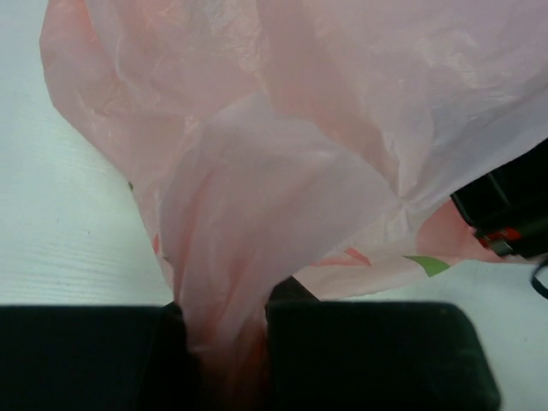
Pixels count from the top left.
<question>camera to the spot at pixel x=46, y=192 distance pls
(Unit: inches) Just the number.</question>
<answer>10.1</answer>
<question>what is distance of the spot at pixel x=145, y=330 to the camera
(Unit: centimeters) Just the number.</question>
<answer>3.3</answer>
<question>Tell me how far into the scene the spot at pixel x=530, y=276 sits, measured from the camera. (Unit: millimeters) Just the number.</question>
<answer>426</answer>
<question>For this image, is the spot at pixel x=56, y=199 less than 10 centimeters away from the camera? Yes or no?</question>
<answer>No</answer>
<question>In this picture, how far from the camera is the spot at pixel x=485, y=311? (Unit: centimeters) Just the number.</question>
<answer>40.2</answer>
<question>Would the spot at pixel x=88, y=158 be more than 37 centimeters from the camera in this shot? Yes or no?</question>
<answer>No</answer>
